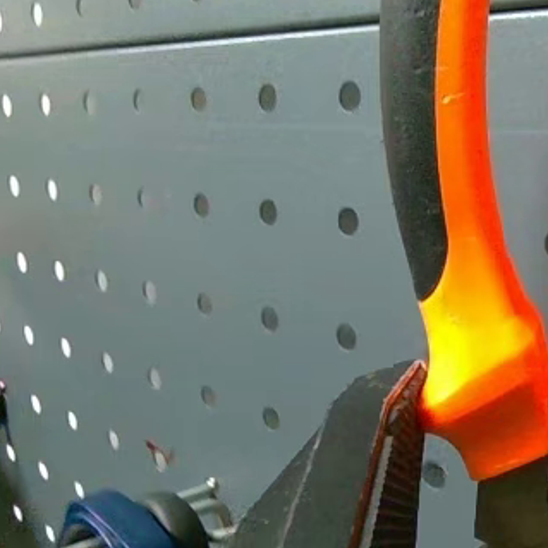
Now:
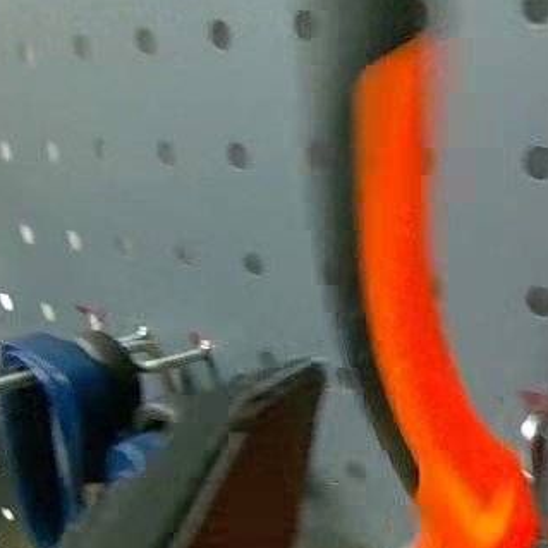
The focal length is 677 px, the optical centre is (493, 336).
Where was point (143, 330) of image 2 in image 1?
[212, 482]
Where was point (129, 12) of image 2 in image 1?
[249, 171]
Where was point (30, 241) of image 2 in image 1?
[107, 364]
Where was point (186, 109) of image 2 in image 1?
[292, 269]
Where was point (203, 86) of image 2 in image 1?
[314, 252]
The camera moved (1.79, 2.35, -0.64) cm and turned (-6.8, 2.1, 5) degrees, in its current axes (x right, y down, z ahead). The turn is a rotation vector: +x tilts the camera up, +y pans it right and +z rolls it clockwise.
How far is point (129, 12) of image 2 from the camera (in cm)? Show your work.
Match in image 1: (249, 171)
Lens distortion: small
Corrected for the turn = (249, 171) rotated by (6.8, -2.1, -5) degrees = (193, 104)
Shift in y = 104 - 12 = 92 px
Pixels from centre = 104 - 336 = -232 px
Depth = (focal length · move down - pixels from centre · move ahead) / shift = (677 · 2.35 - (-232) · (-0.64)) / 92 = (1590.95 - 148.48) / 92 = 1442.47 / 92 = 15.7 cm
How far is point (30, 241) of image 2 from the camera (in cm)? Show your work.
Match in image 1: (107, 364)
Lens distortion: too large to triangulate
Estimated depth ≈ 19.9 cm
